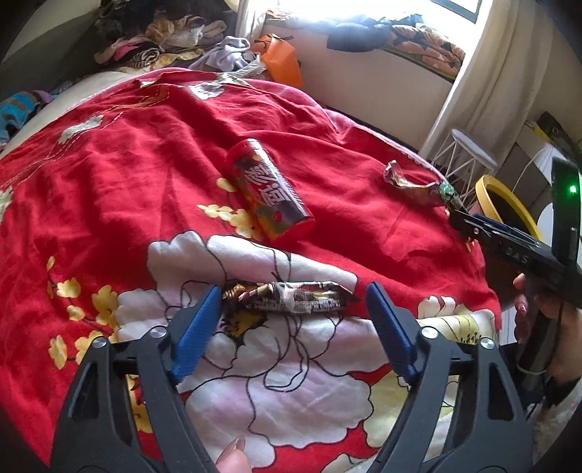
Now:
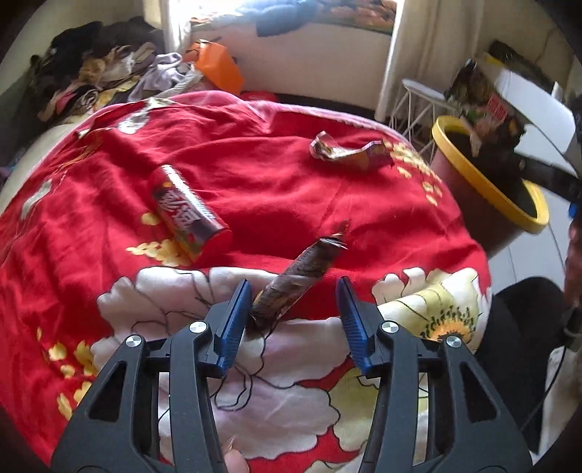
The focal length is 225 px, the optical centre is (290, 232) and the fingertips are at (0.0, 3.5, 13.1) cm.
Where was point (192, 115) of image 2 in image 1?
[273, 103]
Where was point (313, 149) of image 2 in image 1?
[385, 173]
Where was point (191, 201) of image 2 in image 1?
[280, 181]
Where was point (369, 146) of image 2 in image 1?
[431, 185]
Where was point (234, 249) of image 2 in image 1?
[308, 240]
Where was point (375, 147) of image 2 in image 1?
[436, 188]
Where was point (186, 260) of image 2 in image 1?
[259, 234]
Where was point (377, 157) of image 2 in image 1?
[435, 197]
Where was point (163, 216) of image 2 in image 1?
[243, 186]
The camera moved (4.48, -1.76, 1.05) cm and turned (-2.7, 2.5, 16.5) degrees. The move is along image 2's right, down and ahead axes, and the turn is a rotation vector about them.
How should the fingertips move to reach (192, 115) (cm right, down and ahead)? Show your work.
In image 1: (273, 103)
Lens distortion: too large to triangulate
Depth ≈ 24.6 cm
Right of the camera ≈ -12.9 cm
Down from the camera ≈ -15.3 cm
Offset = (right, down, depth) - fingertips = (-12.9, -15.3, 24.6) - (0.0, 3.5, 13.1) = (-12.9, -18.8, 11.5) cm
Would the fingertips close on that exact spot? no
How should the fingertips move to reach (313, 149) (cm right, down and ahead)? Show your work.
In image 1: (385, 173)
Lens distortion: too large to triangulate
Depth ≈ 21.1 cm
Right of the camera ≈ 2.2 cm
Down from the camera ≈ -8.2 cm
Offset = (right, down, depth) - fingertips = (2.2, -8.2, 21.1) - (0.0, 3.5, 13.1) = (2.2, -11.7, 8.0) cm
Would the fingertips close on that exact spot? no
